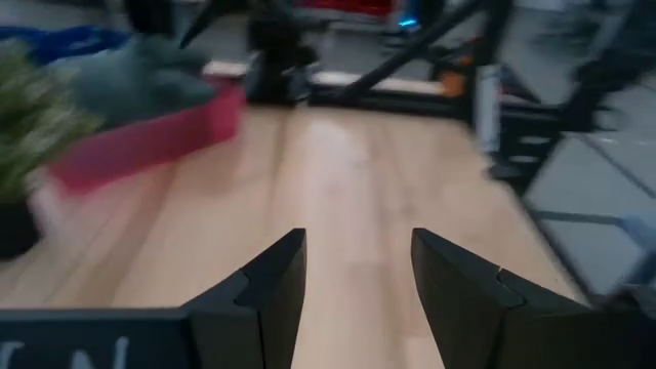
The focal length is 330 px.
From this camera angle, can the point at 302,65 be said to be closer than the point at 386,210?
No

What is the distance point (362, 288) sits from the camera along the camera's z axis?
1.038ft

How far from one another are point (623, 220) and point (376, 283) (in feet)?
6.170

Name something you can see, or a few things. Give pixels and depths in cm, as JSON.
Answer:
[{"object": "pink bin", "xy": [144, 138], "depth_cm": 40.6}]

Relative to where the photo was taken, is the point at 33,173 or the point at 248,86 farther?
the point at 248,86

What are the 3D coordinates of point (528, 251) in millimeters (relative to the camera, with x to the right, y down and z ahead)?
(228, 73, 380)

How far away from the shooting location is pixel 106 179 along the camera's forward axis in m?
0.392

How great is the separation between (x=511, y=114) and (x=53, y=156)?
2.287ft

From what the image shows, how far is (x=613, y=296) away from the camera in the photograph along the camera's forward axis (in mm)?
297

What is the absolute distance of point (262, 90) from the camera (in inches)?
23.00

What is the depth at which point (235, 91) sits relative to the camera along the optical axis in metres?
0.476

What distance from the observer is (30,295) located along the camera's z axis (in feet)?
0.900

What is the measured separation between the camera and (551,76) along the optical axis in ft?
9.490

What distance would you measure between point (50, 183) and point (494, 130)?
640 millimetres

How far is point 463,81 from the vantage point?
600 mm

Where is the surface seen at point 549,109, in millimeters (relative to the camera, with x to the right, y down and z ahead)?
(443, -160, 665)

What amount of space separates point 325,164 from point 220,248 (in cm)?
19.5

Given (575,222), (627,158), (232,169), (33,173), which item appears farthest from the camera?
(627,158)
